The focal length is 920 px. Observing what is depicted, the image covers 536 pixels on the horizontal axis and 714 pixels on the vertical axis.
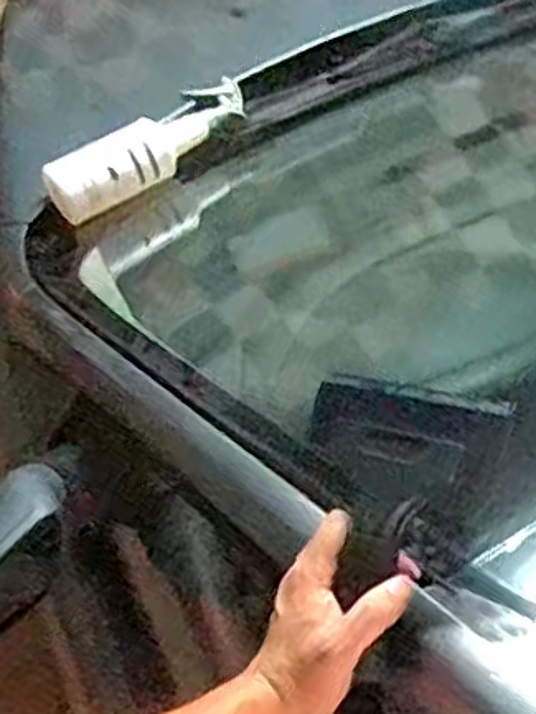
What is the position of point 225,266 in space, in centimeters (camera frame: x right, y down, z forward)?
(-13.0, -27.9, 281.5)

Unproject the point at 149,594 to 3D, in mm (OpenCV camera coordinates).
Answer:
(-132, 265, 1049)

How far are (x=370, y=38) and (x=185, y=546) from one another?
900 millimetres

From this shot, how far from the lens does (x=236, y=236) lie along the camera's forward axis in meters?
2.76

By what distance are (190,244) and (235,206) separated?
0.28m

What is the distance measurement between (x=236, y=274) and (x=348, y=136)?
0.54m

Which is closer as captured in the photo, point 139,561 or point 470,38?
point 139,561

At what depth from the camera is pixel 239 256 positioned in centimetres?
281.3

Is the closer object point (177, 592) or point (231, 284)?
point (177, 592)

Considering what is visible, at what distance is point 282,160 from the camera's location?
2.56 metres

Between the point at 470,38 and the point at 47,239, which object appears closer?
the point at 47,239

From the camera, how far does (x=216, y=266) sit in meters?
2.81

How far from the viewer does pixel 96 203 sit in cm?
126.6

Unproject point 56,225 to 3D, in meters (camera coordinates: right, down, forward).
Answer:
(-0.292, -0.184, 1.289)

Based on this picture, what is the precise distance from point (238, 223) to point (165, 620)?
1.84 meters

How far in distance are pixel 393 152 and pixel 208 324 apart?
0.78 metres

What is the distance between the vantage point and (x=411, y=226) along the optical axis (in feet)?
9.49

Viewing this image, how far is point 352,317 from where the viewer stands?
2.88m

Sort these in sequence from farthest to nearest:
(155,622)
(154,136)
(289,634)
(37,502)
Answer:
1. (154,136)
2. (155,622)
3. (37,502)
4. (289,634)

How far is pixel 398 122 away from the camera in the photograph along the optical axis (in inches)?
109.83

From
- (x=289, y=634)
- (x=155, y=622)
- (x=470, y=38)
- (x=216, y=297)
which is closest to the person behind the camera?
(x=289, y=634)

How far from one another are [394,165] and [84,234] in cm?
169.2

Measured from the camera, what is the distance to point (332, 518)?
1.826ft
